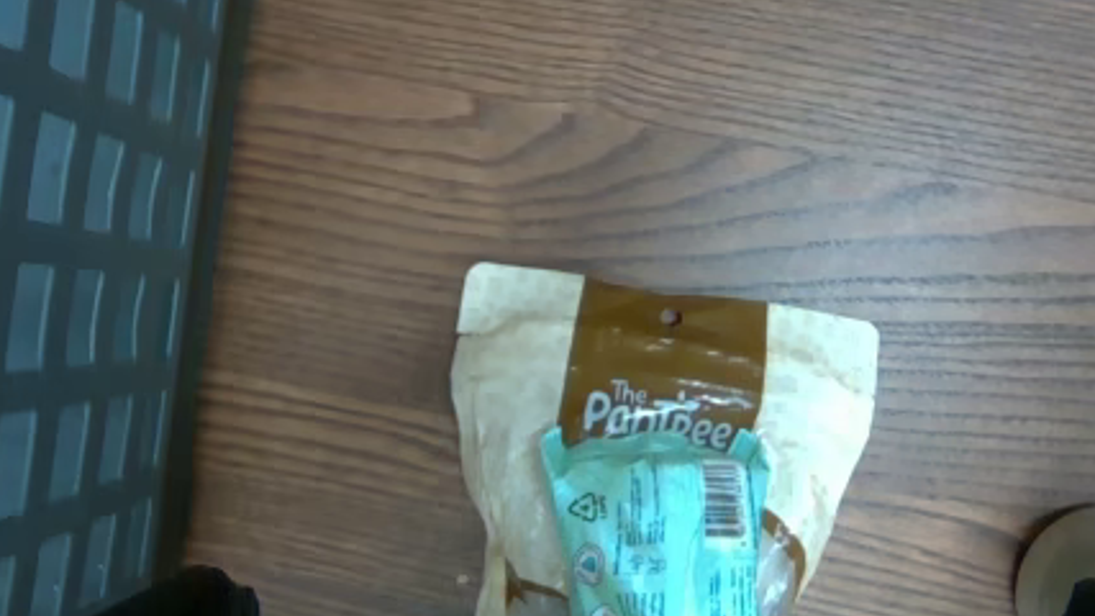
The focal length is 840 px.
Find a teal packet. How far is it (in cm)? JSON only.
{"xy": [657, 499], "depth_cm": 26.5}
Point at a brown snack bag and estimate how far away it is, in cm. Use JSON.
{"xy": [596, 358], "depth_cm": 29.2}
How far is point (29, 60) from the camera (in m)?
0.185
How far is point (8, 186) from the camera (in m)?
0.184
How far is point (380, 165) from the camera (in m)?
0.317
